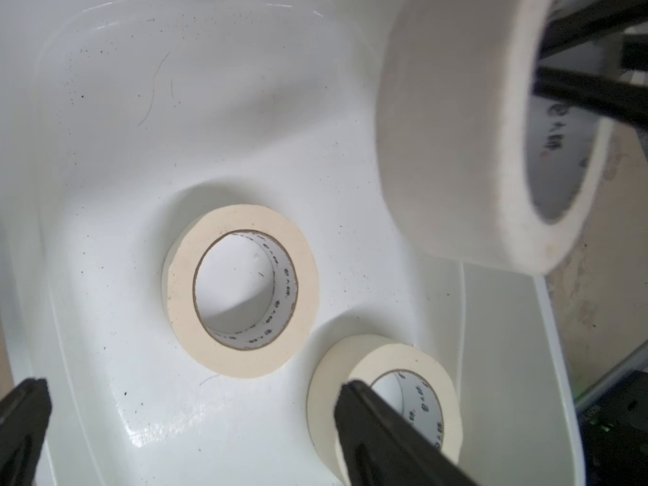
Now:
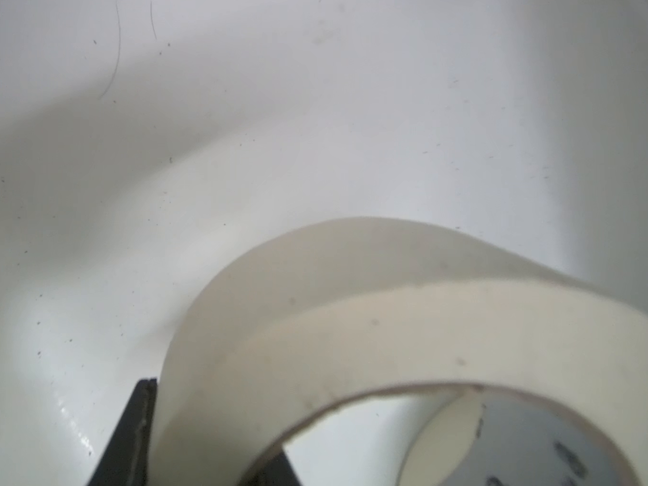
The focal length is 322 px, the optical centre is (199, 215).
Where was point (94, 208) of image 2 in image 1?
[127, 184]
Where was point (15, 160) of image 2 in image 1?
[86, 150]
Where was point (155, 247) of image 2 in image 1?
[160, 211]
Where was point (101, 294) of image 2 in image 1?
[125, 236]
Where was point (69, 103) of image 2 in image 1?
[121, 124]
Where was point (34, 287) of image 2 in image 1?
[85, 226]
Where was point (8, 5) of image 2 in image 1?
[96, 71]
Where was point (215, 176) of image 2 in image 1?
[198, 174]
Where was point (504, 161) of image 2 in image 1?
[360, 188]
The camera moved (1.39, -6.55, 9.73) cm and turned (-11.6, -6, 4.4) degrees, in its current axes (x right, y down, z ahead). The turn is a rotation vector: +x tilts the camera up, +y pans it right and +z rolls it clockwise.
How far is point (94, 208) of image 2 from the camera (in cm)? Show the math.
Same point in image 1: (127, 184)
Lens distortion: small
Corrected for the turn = (127, 184) rotated by (11.6, 6, -4.4) degrees = (155, 122)
Shift in y = 122 − 208 = -86 px
Pixels from centre = 122 − 215 = -93 px
Depth = (focal length × move down − pixels from centre × move ahead) / shift = (322 × (-6.55) − (-93) × 9.73) / (-86) = (-2109.1 − (-904.89)) / (-86) = -1204.21 / (-86) = 14.0 cm
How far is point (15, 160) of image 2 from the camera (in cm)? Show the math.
Same point in image 1: (86, 150)
Lens distortion: small
Corrected for the turn = (86, 150) rotated by (11.6, 6, -4.4) degrees = (110, 90)
Shift in x = 110 − 15 = 95 px
Pixels from centre = 110 − 199 = -89 px
Depth = (focal length × move right − pixels from centre × move ahead) / shift = (322 × 1.39 − (-89) × 9.73) / 95 = (447.58 − (-865.97)) / 95 = 1313.55 / 95 = 13.8 cm
